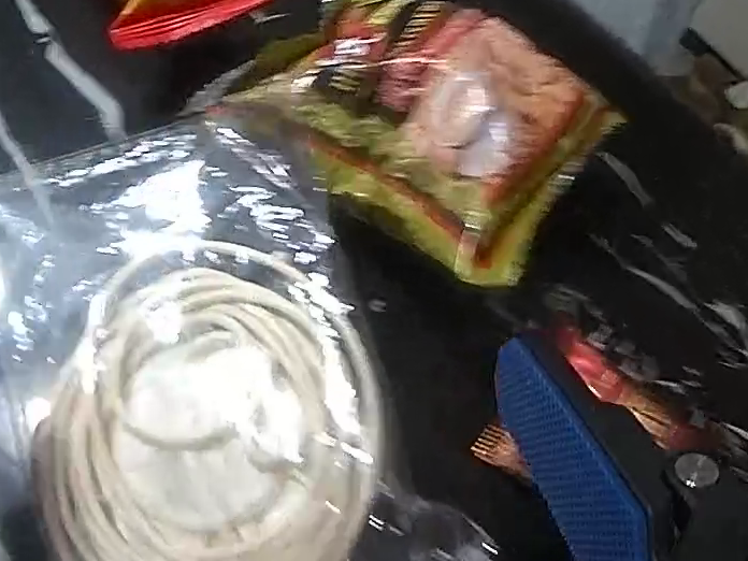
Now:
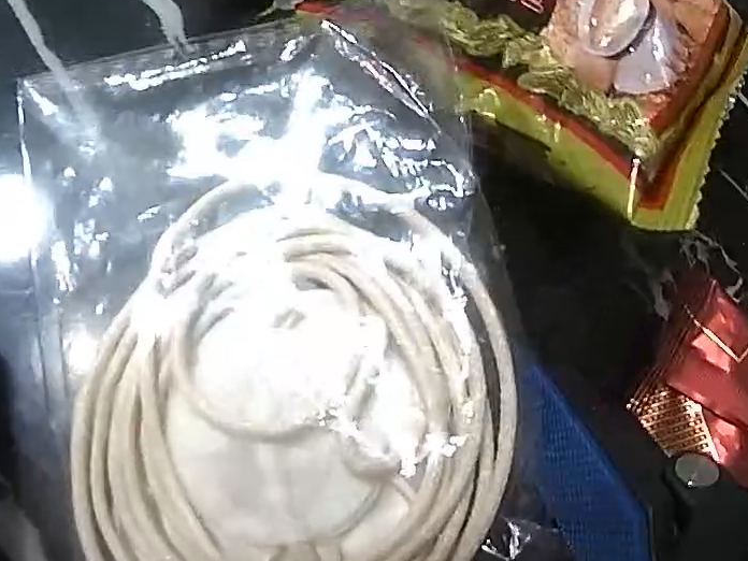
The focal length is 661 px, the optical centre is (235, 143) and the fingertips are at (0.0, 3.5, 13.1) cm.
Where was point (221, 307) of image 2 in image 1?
[147, 349]
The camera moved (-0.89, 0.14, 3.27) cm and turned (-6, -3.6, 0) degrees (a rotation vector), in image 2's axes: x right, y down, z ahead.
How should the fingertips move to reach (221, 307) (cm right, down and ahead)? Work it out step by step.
In image 1: (147, 349)
Lens distortion: too large to triangulate
Depth ≈ 10.3 cm
Right of the camera = (x − centre x) × depth / focal length = (221 − 235) × 10.3 / 661 = -0.2 cm
Down from the camera = (y − centre y) × depth / focal length = (307 − 143) × 10.3 / 661 = 2.6 cm
From the fingertips = (right, down, depth) − fingertips = (-0.2, 2.6, 10.3) − (0.0, 3.5, 13.1) = (-0.2, -0.9, -2.8) cm
If I closed now, would that point be between the fingertips? maybe
